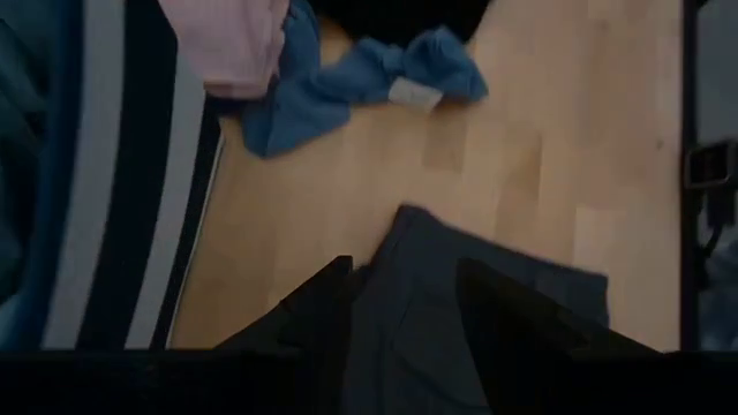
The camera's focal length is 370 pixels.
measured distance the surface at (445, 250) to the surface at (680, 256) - 27 cm
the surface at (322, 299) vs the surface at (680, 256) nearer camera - the surface at (322, 299)
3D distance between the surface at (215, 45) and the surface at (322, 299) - 29 cm
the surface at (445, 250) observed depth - 35 cm
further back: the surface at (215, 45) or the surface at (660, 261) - the surface at (660, 261)
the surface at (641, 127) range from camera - 42 cm
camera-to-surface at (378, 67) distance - 39 cm
